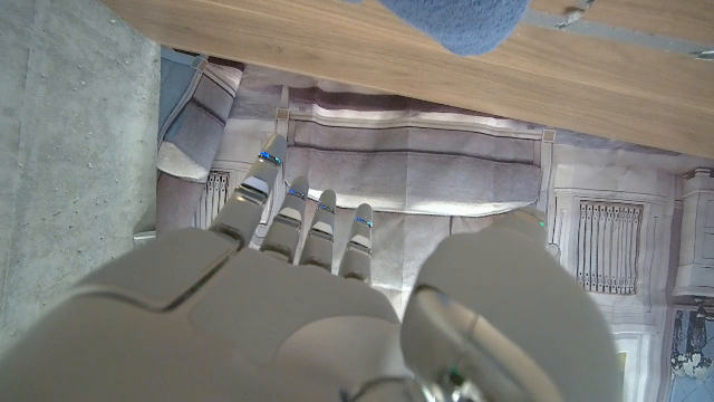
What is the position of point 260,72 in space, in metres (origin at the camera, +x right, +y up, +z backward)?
(-0.195, 0.266, -0.528)

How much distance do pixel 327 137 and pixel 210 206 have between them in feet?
0.948

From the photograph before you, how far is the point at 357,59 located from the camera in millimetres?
417

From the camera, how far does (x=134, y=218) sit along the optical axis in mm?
535

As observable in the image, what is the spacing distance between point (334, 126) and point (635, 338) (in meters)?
0.786

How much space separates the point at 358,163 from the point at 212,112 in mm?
314

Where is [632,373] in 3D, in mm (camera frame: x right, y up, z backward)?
(613, -337, -543)

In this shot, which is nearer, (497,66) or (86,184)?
(497,66)

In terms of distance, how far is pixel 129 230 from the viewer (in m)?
0.529

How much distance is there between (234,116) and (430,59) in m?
0.398

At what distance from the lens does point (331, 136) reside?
0.543 metres

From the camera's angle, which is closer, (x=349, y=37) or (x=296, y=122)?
(x=349, y=37)

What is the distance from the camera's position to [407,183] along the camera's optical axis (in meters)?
0.516

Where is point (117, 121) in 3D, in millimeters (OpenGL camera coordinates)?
(-442, 150, -467)

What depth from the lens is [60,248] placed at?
1.314ft

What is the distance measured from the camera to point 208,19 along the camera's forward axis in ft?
1.282

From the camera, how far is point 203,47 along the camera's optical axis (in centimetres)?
48.5

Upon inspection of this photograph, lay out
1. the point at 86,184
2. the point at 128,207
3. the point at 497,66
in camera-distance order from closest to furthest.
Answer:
the point at 497,66 < the point at 86,184 < the point at 128,207

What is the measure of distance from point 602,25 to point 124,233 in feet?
2.673

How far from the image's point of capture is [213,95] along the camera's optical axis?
19.82 inches

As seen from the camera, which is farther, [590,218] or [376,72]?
[590,218]

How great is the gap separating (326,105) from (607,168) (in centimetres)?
62.6

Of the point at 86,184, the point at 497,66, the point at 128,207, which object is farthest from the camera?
the point at 128,207
